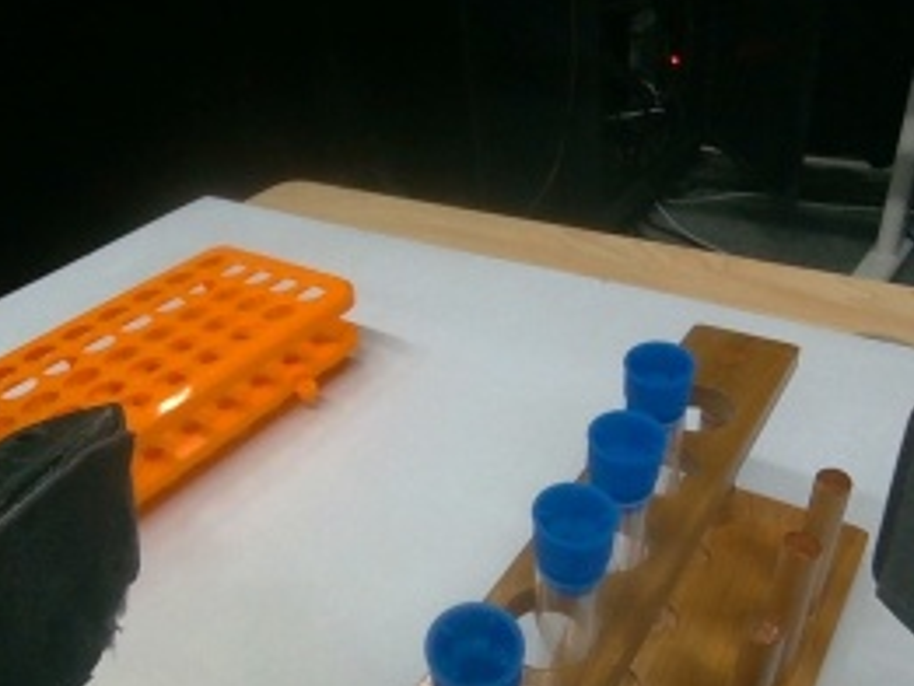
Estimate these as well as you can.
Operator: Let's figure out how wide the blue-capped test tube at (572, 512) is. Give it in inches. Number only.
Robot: 0.5
